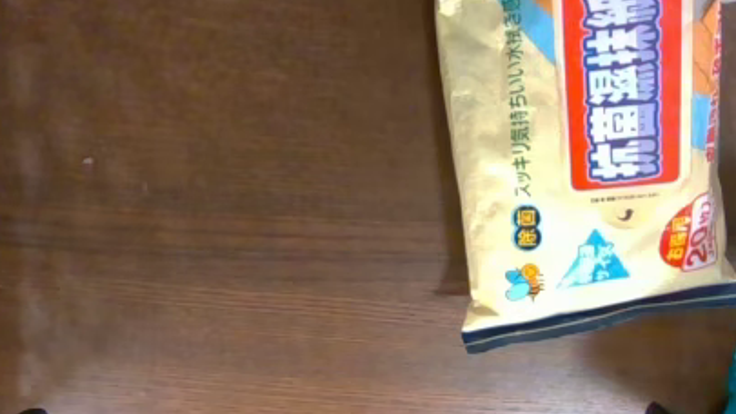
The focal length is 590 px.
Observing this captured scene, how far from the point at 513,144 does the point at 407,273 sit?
0.264ft

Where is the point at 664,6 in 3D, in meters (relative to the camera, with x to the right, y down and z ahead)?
(0.114, -0.077, 0.232)

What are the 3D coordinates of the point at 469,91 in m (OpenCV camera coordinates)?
(0.044, -0.050, 0.258)

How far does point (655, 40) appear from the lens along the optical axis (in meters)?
0.237

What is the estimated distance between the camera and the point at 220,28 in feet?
0.854

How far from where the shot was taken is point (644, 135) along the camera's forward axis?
0.246m

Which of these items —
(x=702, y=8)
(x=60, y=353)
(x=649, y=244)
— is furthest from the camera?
(x=60, y=353)

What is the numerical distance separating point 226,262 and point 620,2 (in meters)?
0.204

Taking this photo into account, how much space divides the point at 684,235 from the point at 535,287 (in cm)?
6.6

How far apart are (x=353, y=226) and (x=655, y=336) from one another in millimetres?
169

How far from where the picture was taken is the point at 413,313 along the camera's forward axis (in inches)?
11.57

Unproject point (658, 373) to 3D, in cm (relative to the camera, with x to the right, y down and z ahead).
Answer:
(15.4, 8.8, 31.2)

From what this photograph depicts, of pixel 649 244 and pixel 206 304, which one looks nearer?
pixel 649 244

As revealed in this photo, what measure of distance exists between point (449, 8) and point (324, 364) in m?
0.178

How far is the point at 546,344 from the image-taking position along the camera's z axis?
0.303 metres

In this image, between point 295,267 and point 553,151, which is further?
point 295,267

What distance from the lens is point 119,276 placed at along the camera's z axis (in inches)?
10.97

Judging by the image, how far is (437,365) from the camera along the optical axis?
30.1cm

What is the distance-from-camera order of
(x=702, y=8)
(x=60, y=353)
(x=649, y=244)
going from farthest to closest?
(x=60, y=353) → (x=649, y=244) → (x=702, y=8)

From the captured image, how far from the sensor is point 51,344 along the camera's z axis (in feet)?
0.926

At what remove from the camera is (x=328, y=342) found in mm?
294
